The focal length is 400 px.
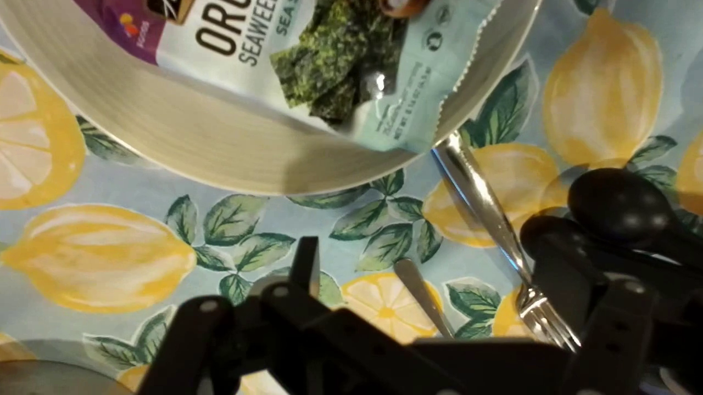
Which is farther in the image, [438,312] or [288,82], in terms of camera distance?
[438,312]

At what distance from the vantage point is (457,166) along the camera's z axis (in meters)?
0.23

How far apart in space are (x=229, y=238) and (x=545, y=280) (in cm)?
15.8

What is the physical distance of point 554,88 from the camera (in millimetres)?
216

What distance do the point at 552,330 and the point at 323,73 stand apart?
0.25 meters

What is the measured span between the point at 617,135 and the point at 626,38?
0.05 meters

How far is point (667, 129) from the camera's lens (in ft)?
0.77

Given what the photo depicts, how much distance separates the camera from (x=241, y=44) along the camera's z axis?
0.14 m

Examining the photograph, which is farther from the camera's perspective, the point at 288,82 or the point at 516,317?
the point at 516,317

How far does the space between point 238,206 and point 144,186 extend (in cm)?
4.7

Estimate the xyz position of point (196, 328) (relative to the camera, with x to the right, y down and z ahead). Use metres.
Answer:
(-0.038, 0.031, 0.098)

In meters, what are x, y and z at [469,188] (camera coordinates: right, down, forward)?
(0.066, -0.007, 0.232)

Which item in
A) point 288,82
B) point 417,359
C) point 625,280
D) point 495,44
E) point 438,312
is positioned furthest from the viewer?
point 438,312

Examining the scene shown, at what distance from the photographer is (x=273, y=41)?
0.471 ft

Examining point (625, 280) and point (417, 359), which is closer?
point (417, 359)

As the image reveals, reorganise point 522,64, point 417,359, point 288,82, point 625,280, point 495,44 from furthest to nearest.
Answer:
point 522,64, point 495,44, point 288,82, point 625,280, point 417,359

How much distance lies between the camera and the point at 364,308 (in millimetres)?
257

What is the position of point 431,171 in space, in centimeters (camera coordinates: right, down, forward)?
(4.3, -1.6, 22.5)

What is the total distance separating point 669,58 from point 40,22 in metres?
0.29

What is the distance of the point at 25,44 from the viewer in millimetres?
146

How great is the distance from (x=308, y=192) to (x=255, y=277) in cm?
7.9

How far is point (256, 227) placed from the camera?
0.736ft

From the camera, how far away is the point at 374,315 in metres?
0.26
